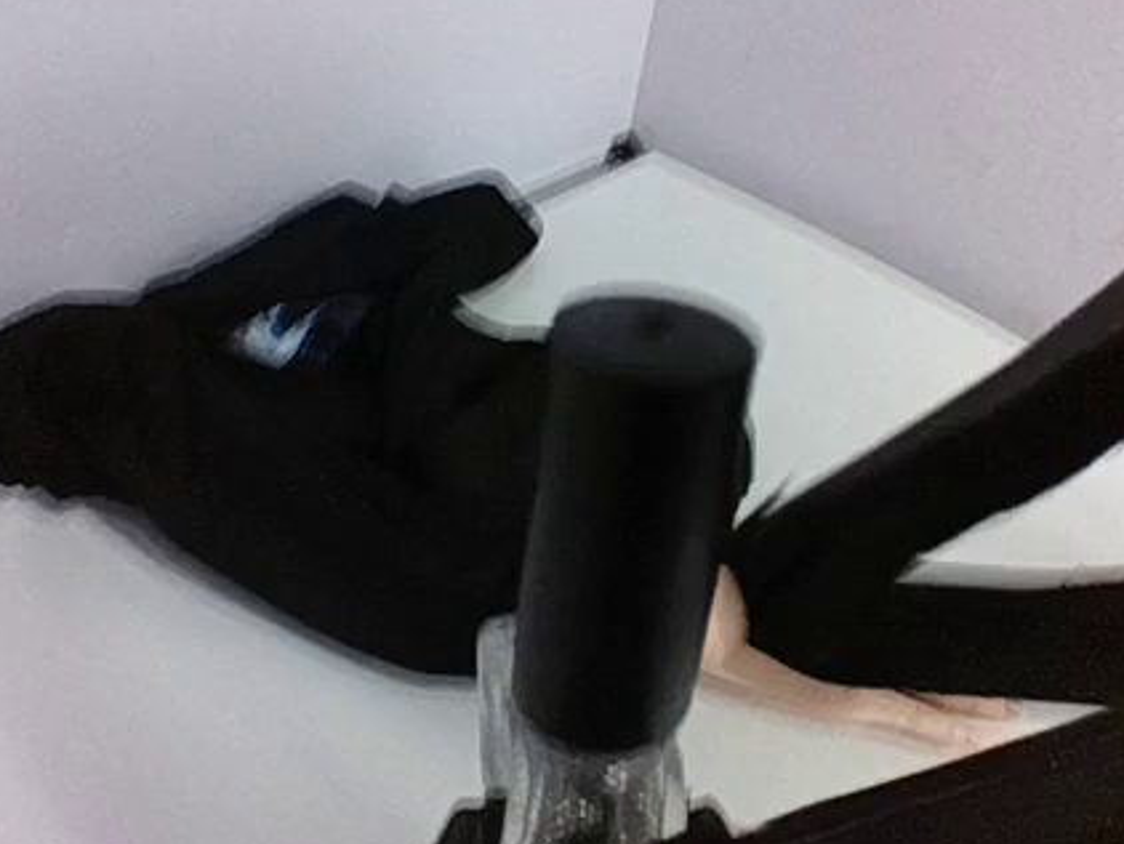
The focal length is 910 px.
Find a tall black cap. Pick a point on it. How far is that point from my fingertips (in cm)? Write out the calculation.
Where the fingertips would meet: pixel (598, 832), depth ≈ 9.4 cm
Tall black cap: pixel (651, 376), depth ≈ 5.8 cm
Forward = object depth − fingertip depth = 5.8 − 9.4 = -3.6 cm
Right of the fingertips ≈ 0.3 cm
Down from the fingertips ≈ -5.2 cm
Straight-line distance = √(forward² + right² + down²) = √((-3.6)² + 0.3² + (-5.2)²) = 6.3 cm
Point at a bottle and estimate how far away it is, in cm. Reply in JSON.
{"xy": [584, 677], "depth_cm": 6.7}
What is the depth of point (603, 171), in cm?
77.9
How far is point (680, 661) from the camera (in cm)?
6.9
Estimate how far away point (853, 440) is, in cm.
53.3
